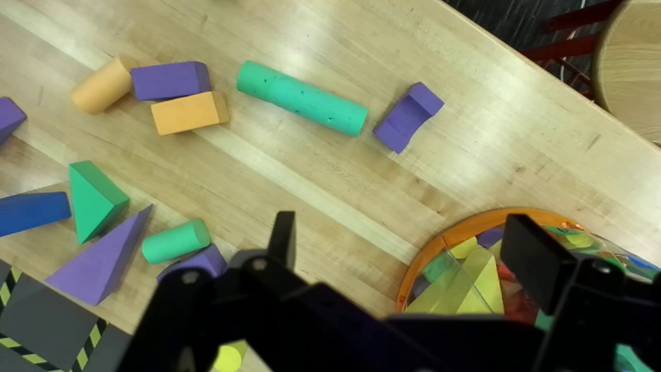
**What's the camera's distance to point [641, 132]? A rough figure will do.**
81 centimeters

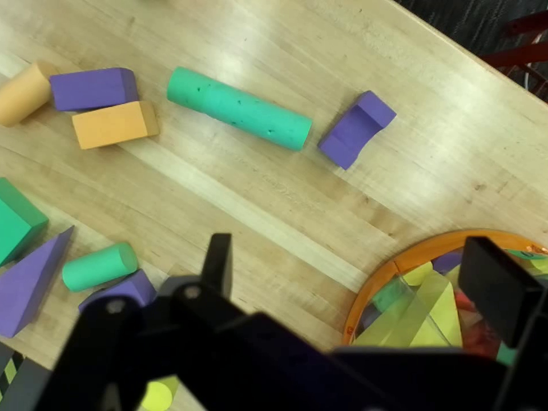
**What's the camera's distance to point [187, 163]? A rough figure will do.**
48 centimeters

